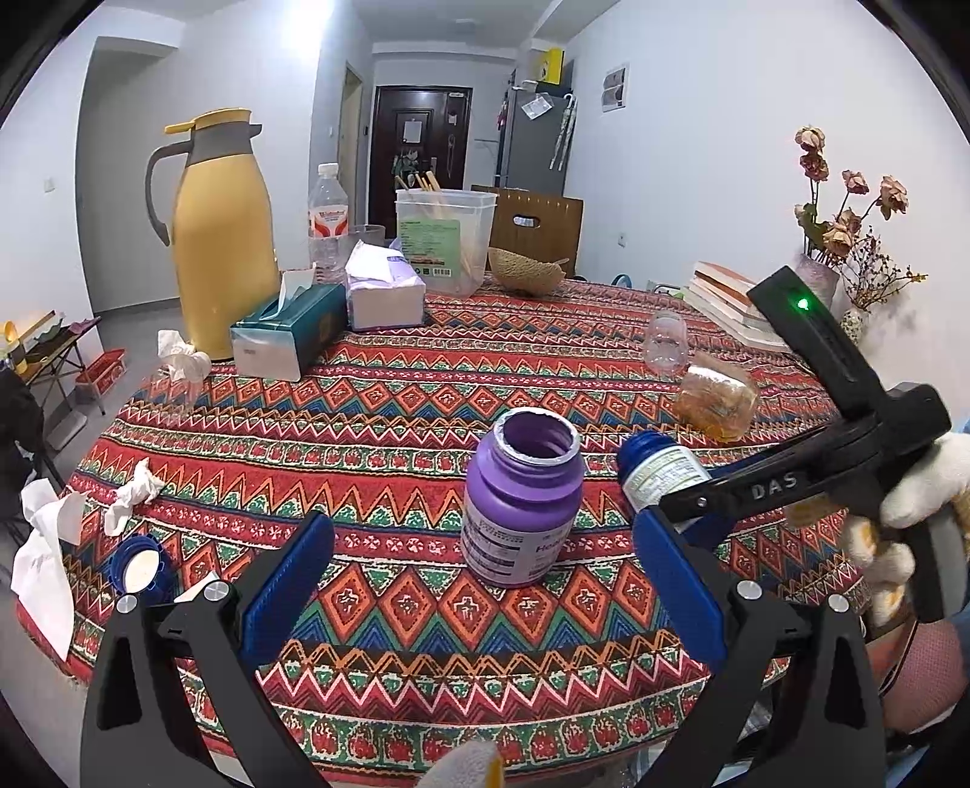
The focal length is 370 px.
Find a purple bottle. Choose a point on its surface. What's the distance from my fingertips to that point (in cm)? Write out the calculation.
Where the fingertips would meet: at (481, 504), depth ≈ 13.1 cm
Purple bottle: at (523, 491), depth ≈ 16.5 cm
Ahead = object depth - fingertip depth = 16.5 - 13.1 = 3.4 cm
Right of the fingertips ≈ 1.9 cm
Down from the fingertips ≈ 0.3 cm
Total distance = sqrt(ahead^2 + right^2 + down^2) = sqrt(3.4^2 + 1.9^2 + 0.3^2) = 3.9 cm
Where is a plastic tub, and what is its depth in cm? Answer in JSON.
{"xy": [442, 228], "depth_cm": 54.0}
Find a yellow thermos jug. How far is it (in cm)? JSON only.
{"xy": [227, 272], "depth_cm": 33.3}
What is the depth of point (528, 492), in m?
0.17
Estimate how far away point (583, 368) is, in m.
0.45
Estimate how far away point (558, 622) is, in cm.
18.9
